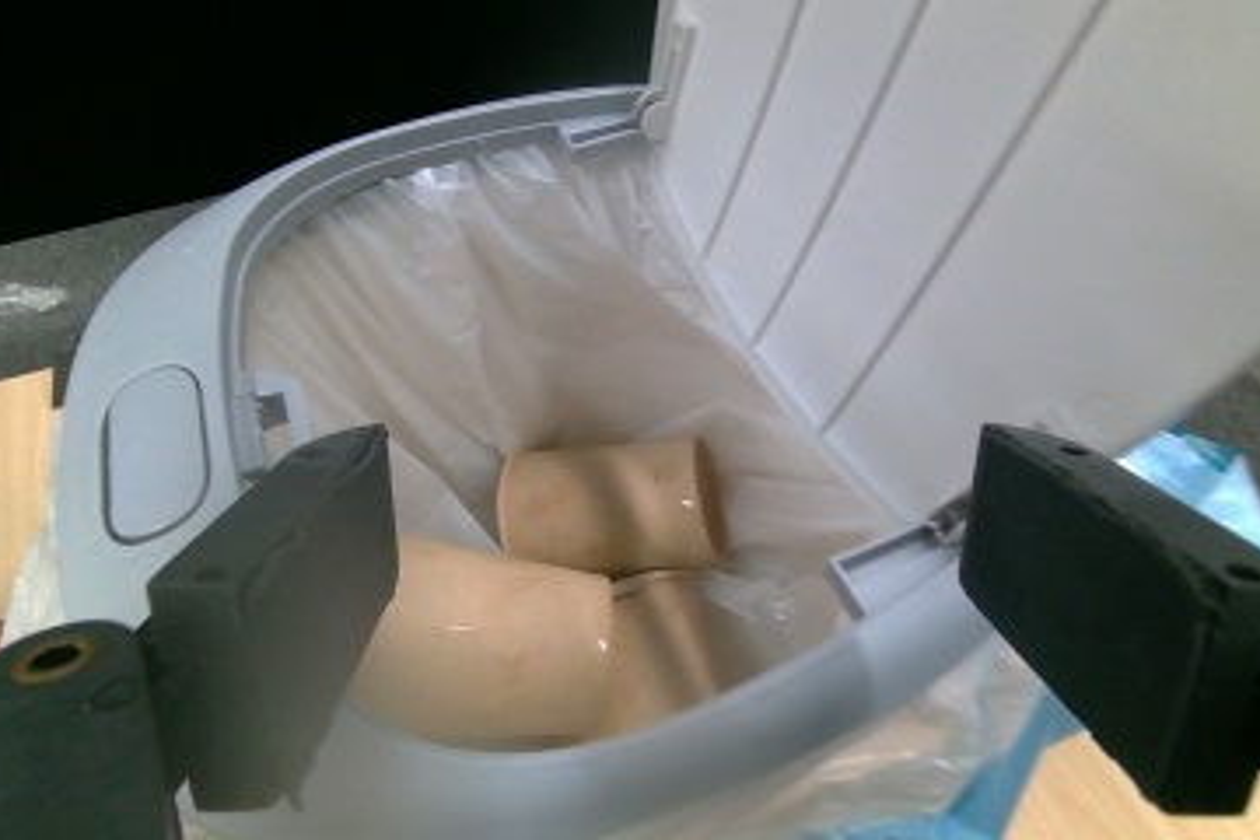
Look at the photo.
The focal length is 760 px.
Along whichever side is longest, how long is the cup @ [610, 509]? approximately 9.1 cm
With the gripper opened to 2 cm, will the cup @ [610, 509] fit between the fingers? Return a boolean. false
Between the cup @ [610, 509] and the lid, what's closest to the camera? the lid
